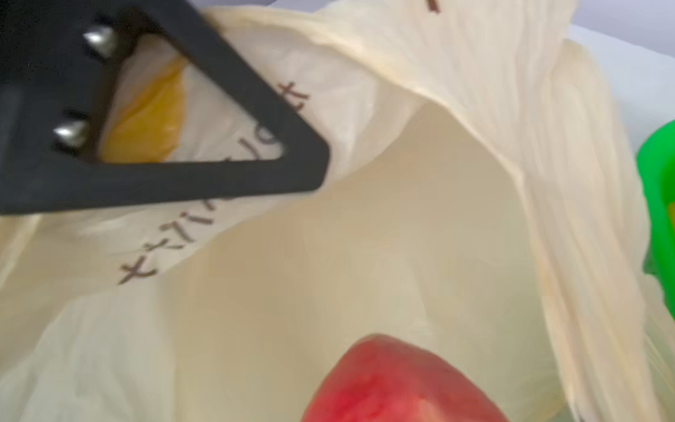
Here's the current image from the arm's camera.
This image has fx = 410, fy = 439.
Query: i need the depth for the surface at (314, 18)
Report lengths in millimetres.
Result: Roughly 123 mm
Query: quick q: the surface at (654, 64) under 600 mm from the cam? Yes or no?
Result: Yes
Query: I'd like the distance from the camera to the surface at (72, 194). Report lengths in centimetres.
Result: Roughly 10.4 cm
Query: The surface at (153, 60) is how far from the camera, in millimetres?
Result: Roughly 119 mm
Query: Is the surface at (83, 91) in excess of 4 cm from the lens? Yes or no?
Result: Yes
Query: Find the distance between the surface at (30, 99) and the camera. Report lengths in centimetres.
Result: Roughly 9.9 cm
